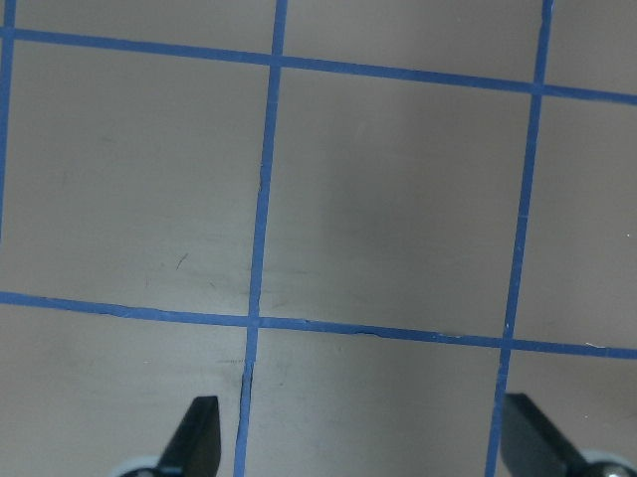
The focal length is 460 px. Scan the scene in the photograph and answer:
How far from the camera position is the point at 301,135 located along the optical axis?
42.3cm

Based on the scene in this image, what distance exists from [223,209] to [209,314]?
3.92 inches

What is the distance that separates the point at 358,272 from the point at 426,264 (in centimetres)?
6.4

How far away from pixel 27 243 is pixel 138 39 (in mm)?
214

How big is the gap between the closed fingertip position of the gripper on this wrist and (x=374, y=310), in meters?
0.277

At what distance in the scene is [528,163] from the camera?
1.407ft

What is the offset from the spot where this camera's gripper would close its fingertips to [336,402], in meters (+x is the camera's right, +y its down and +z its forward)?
(0.002, 0.100, 0.279)

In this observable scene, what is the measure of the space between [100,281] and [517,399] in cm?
39.2

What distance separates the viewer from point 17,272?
425 mm

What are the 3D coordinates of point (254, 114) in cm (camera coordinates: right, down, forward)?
(-6.3, -11.2, 42.1)

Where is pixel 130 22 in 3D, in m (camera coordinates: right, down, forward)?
(-0.173, -0.194, 0.413)

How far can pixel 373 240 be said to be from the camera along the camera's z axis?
430 mm

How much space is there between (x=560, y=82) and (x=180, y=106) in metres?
0.350

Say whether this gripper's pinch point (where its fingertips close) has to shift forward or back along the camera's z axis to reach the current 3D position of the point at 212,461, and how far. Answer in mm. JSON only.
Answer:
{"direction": "back", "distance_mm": 24}

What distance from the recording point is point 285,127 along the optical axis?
16.61 inches

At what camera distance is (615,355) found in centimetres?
44.2

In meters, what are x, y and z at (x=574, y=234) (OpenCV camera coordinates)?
(0.238, -0.003, 0.434)

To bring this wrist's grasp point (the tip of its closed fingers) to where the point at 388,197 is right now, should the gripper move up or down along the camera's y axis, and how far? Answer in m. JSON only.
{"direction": "up", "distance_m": 0.096}

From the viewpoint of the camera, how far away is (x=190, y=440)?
11.8cm

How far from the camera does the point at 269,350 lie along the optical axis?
1.426ft

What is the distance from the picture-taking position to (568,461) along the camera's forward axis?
109 mm

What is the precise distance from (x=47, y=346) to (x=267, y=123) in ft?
0.959
